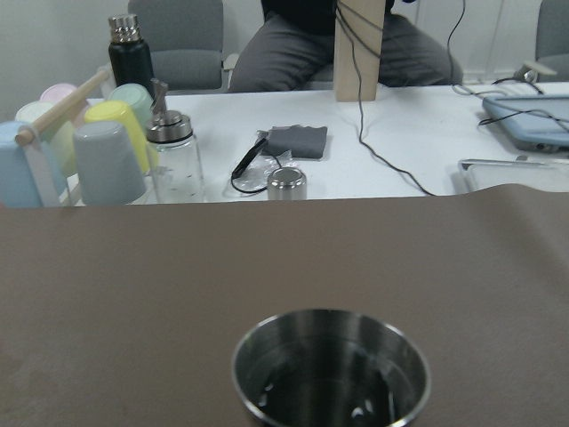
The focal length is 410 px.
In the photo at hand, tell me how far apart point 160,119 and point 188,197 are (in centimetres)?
9.2

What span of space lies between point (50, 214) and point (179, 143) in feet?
0.495

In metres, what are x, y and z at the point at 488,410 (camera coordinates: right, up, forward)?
(0.119, -0.113, 0.240)

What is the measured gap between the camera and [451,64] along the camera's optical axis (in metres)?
1.119

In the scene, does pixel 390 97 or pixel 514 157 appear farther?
pixel 390 97

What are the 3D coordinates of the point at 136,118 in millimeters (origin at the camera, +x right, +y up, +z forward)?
(-194, 127, 540)

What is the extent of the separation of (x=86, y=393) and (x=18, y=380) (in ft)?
0.162

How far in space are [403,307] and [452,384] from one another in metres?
0.066

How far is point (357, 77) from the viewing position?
949 millimetres

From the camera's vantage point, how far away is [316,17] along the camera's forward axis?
1.207 m

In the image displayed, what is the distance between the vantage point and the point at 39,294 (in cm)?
33.0

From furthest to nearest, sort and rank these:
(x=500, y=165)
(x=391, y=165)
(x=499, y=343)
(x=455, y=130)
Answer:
(x=455, y=130), (x=391, y=165), (x=500, y=165), (x=499, y=343)

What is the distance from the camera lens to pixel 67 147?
0.525 m

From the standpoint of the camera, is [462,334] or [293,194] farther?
[293,194]

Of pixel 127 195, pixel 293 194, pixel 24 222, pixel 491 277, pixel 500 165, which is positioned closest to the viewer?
pixel 491 277

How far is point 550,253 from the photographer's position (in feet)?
1.154

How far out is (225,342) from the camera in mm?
286

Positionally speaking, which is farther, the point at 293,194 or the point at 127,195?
the point at 293,194

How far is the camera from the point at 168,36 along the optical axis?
1902 mm

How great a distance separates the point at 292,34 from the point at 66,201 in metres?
0.912

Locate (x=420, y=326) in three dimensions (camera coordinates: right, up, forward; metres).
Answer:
(0.096, -0.078, 0.293)

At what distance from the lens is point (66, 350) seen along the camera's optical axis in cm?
28.4

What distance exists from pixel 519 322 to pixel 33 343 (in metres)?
0.344
